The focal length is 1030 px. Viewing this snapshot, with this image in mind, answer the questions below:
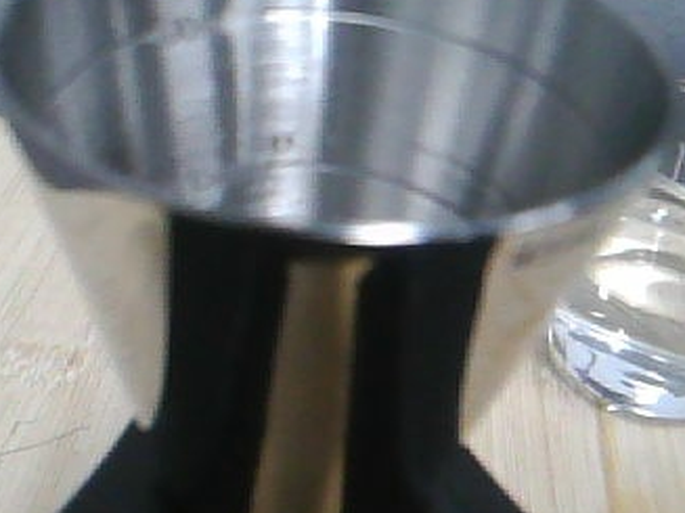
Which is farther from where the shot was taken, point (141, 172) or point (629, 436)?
point (629, 436)

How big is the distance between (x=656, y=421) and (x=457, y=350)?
18.0 centimetres

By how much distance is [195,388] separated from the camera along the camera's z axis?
6.8cm

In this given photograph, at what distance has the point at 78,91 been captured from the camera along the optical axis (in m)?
0.079

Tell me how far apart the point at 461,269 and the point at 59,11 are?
39mm

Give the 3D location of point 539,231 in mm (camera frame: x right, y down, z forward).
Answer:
(11, -1, 58)

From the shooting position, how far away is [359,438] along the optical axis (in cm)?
7.1

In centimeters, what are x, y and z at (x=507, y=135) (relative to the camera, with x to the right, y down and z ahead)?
(1.4, -1.0, 8.7)

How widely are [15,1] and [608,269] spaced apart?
0.196m

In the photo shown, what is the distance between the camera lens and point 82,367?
22.9cm

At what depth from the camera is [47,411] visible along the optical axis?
0.218m

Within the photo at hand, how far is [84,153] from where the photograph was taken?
79 mm

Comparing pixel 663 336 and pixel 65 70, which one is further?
pixel 663 336

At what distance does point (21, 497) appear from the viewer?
0.655ft

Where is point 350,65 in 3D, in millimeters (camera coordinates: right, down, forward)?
(1, -17, 92)

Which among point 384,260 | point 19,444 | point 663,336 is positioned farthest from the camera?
point 663,336

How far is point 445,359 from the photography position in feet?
0.215

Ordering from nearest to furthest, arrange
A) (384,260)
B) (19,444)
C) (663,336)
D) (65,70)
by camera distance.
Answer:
(384,260) → (65,70) → (19,444) → (663,336)

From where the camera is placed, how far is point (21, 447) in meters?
0.210

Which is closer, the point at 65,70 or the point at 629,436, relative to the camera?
the point at 65,70

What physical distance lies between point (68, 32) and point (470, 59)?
0.111ft

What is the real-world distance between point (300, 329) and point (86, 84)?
0.107 feet

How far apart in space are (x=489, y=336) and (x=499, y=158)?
0.085 feet
